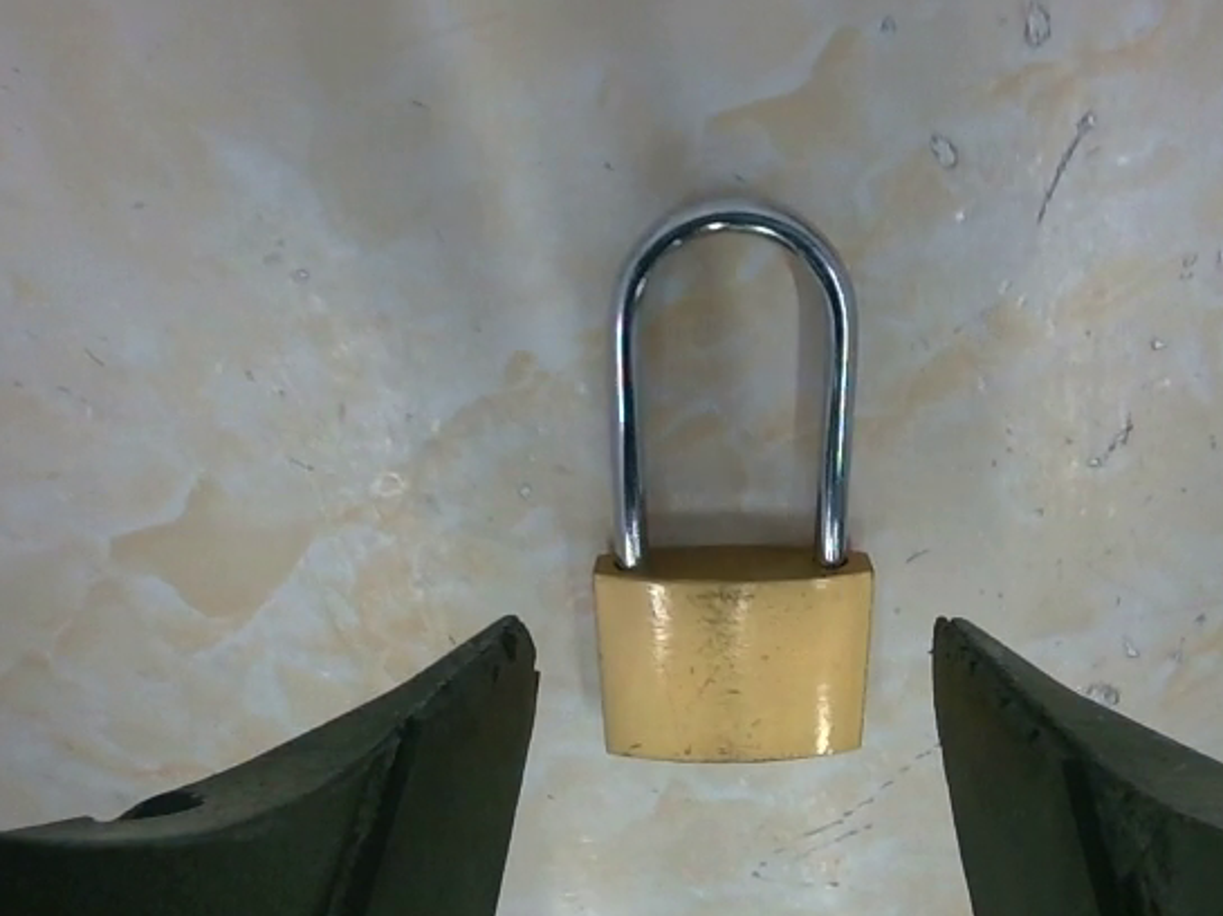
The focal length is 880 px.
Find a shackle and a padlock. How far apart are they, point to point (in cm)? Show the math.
Shackle: at (710, 216), depth ≈ 15.6 cm
Padlock: at (730, 643), depth ≈ 17.5 cm
Offset in the image plane ≈ 7.8 cm
Depth offset = 17.5 − 15.6 = 1.9 cm
Straight-line distance = √(offset in the image plane² + depth offset²) = √(7.8² + 1.9²) = 8.0 cm
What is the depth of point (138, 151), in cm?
15.0
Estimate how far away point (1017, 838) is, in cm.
10.5
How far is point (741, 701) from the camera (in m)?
0.180
